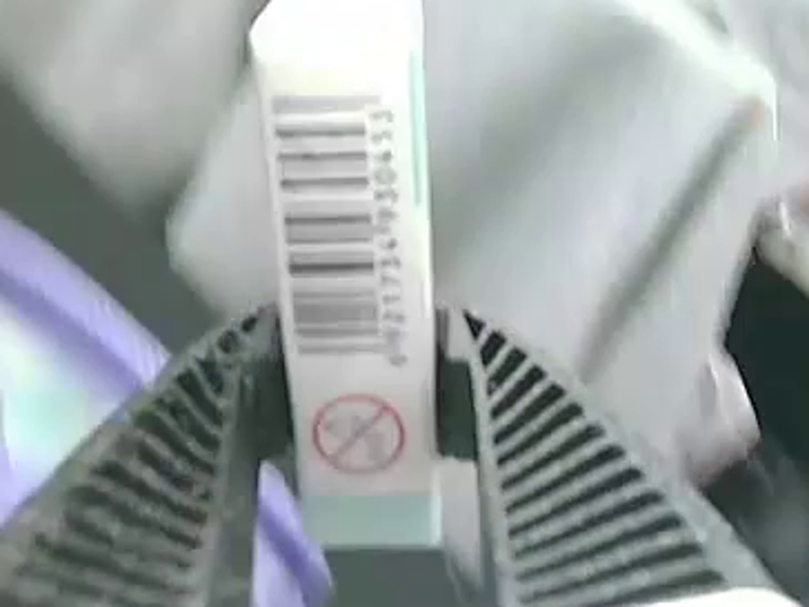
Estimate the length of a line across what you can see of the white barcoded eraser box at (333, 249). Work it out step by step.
Real size ≈ 1.8 cm
Opposite edges: (275, 251), (429, 246)
Size in pixels = √((429 − 275)² + (251 − 246)²) = 154 px
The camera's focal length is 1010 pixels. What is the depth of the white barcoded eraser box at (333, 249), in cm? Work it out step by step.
Depth = focal length × real size / size in pixels = 1010 × 1.8 / 154 = 11.8 cm
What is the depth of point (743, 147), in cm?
55.1
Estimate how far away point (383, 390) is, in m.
0.13
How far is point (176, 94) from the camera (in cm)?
63.4
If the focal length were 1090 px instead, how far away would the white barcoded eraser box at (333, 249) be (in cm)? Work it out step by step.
Depth = focal length × real size / size in pixels = 1090 × 1.8 / 154 = 12.7 cm
